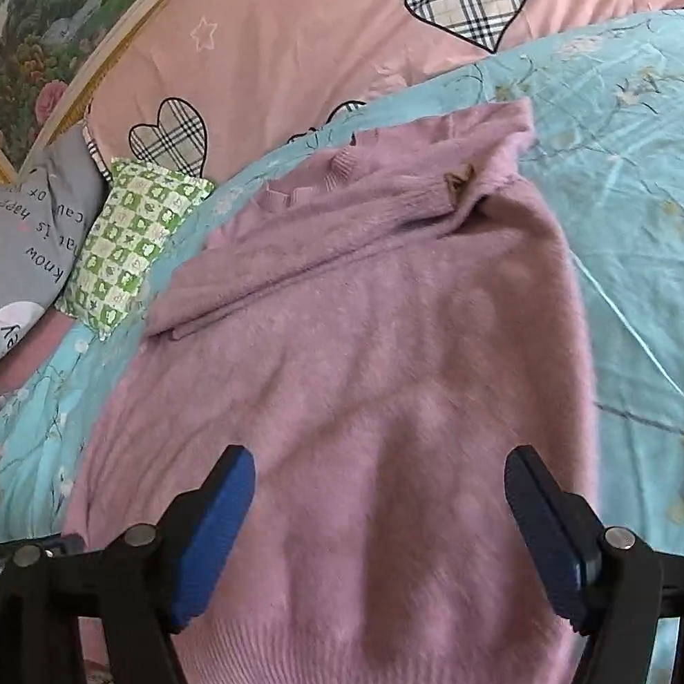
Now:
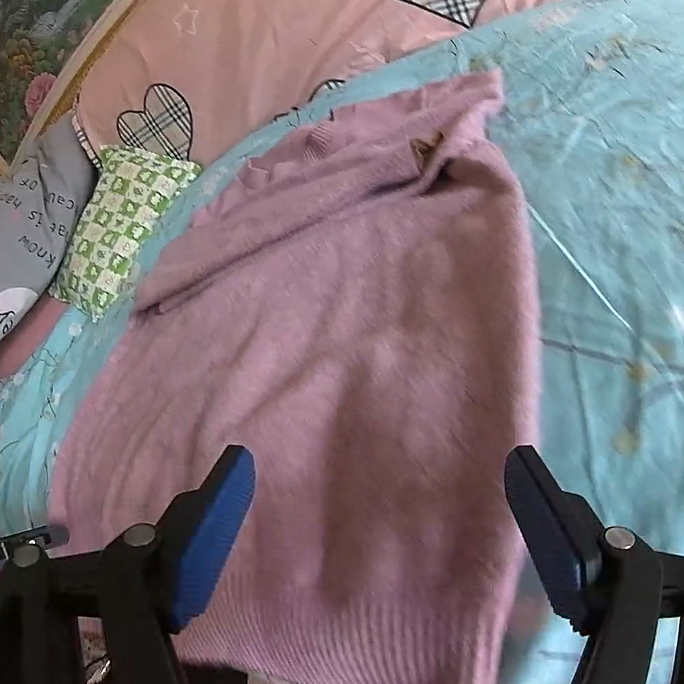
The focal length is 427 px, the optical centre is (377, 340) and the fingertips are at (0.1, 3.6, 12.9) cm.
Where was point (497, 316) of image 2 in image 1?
[549, 376]
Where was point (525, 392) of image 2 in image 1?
[583, 461]
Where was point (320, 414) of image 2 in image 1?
[360, 469]
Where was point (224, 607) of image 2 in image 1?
[253, 654]
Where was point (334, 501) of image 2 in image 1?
[378, 561]
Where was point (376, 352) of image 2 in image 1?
[419, 407]
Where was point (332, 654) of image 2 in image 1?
out of view
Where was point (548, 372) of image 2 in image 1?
[603, 438]
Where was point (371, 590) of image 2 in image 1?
[419, 651]
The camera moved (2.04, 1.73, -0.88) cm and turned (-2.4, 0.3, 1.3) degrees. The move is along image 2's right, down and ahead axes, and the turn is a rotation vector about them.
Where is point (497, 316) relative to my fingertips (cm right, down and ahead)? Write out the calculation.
In image 1: (549, 376)
Lens distortion: too large to triangulate
Depth ≈ 17.6 cm
Right of the camera ≈ 5.1 cm
Down from the camera ≈ -1.0 cm
Offset = (right, down, depth) - fingertips = (5.1, -1.0, 17.6) - (0.1, 3.6, 12.9) = (5.0, -4.6, 4.7) cm
Would closing now pinch that exact spot? no
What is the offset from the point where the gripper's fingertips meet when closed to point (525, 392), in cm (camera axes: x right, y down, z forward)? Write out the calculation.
In image 1: (583, 461)
Lens distortion: too large to triangulate
Depth ≈ 14.5 cm
Right of the camera ≈ 5.3 cm
Down from the camera ≈ 1.9 cm
Offset = (right, down, depth) - fingertips = (5.3, 1.9, 14.5) - (0.1, 3.6, 12.9) = (5.2, -1.7, 1.6) cm
Would closing now pinch that exact spot? no
